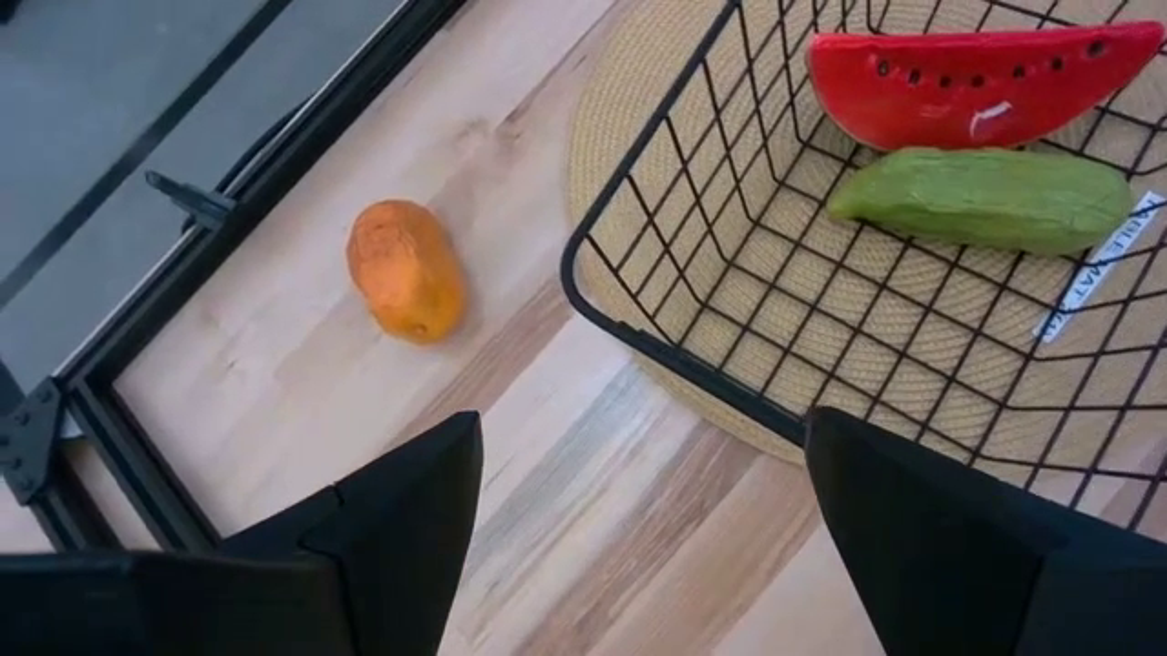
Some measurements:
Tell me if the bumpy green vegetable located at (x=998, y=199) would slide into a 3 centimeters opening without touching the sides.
No

